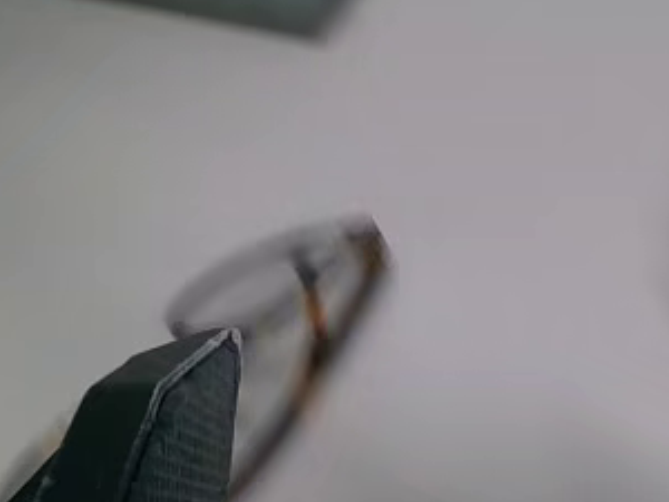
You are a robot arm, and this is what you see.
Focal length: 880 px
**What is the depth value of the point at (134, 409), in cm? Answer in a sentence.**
The point at (134, 409) is at a depth of 7.3 centimetres.

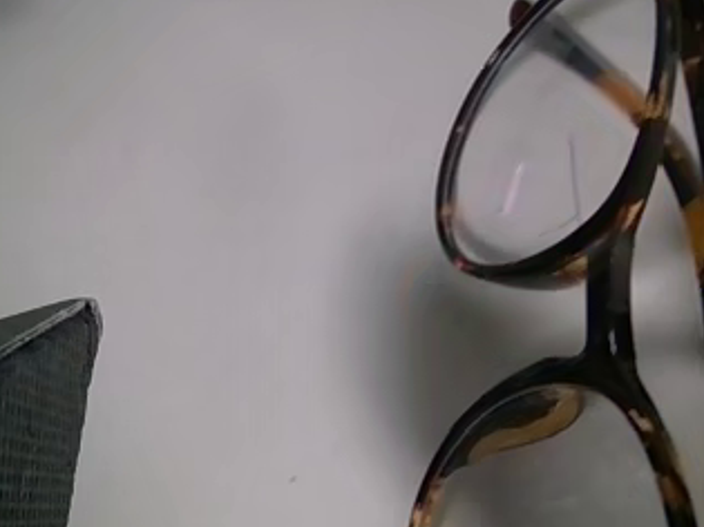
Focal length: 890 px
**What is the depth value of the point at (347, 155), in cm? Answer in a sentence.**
The point at (347, 155) is at a depth of 16.7 centimetres.

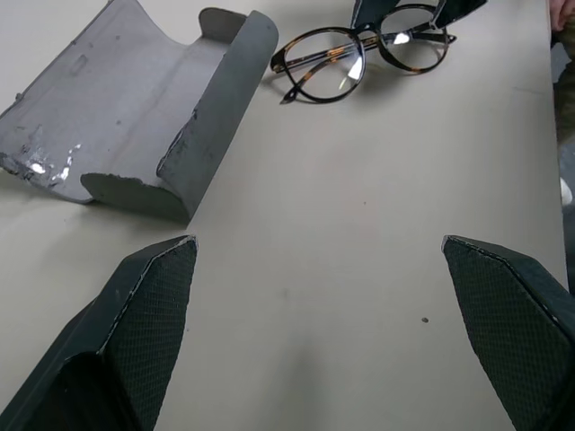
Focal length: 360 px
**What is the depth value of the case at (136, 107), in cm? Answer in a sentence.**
The case at (136, 107) is at a depth of 24.1 centimetres.

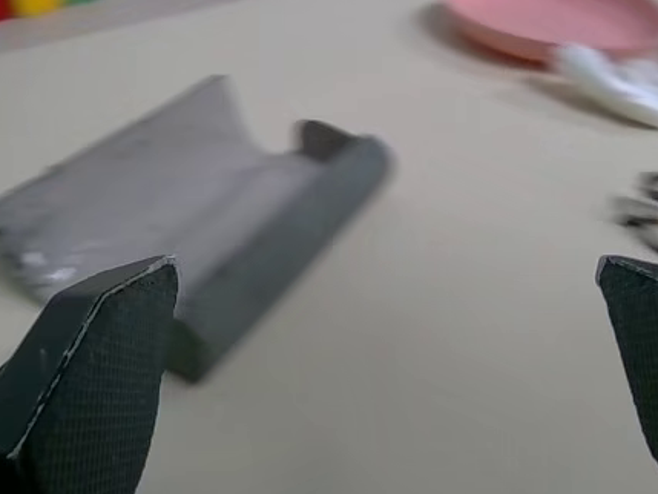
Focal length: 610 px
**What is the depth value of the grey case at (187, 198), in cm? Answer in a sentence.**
The grey case at (187, 198) is at a depth of 30.5 centimetres.

